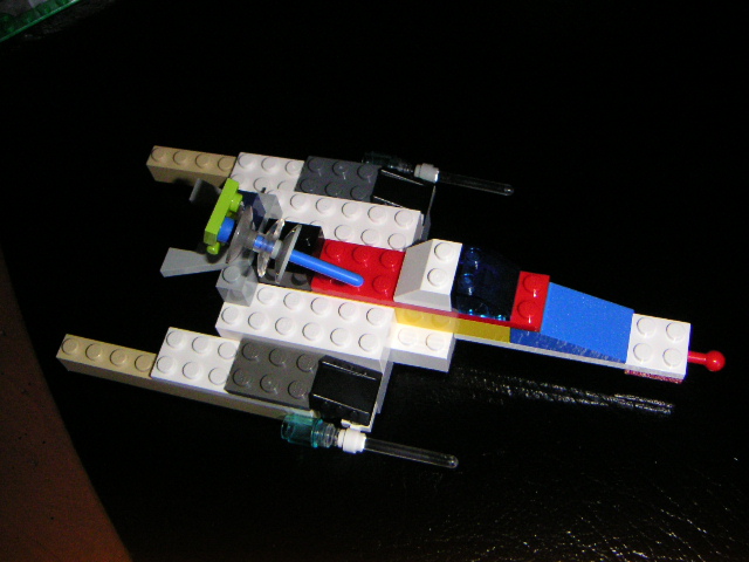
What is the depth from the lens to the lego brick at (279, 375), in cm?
23.8
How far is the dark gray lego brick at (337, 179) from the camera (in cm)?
26.6
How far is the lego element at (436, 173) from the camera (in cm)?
27.1
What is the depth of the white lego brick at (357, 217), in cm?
25.8
